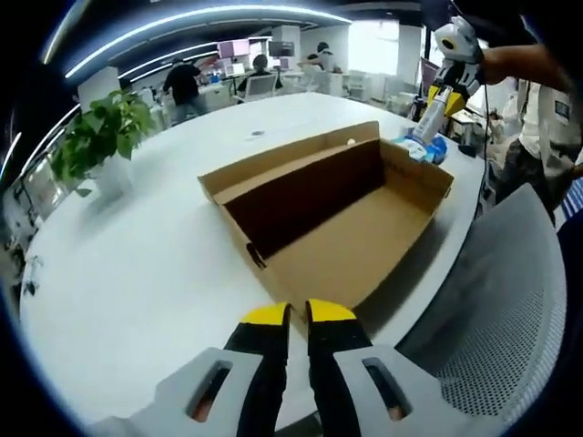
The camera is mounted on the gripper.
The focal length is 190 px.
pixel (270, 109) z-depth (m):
0.791
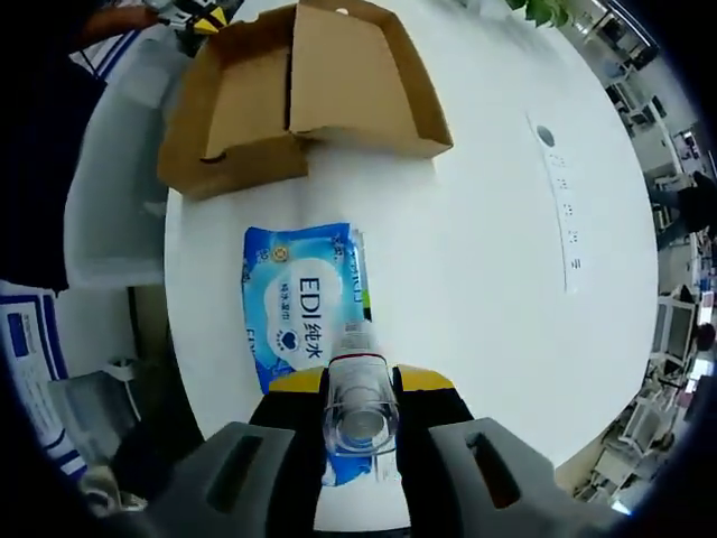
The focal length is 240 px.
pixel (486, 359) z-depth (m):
0.242
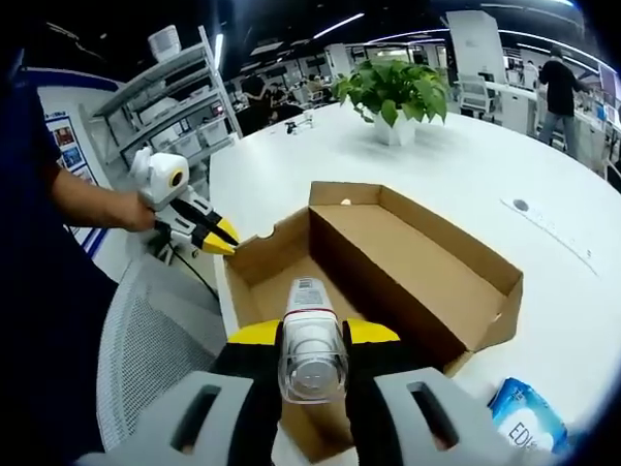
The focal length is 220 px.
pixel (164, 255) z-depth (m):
1.900
